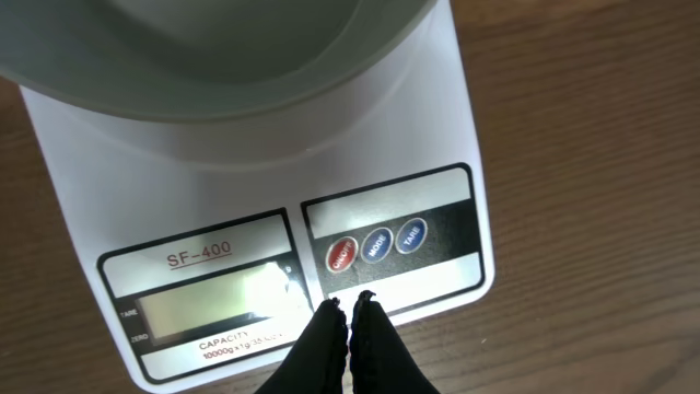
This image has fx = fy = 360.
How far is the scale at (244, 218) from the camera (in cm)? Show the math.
True size ≈ 15.1 cm
Edges: (74, 245), (479, 159)
Size in the image = √((479 − 74)² + (245 − 159)²) = 414 px
Depth = focal length × true size ÷ size in the image = 360 × 15.1 ÷ 414 = 13.1 cm
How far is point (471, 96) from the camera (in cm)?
15.9
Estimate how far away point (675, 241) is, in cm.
18.0
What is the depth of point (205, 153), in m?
0.122
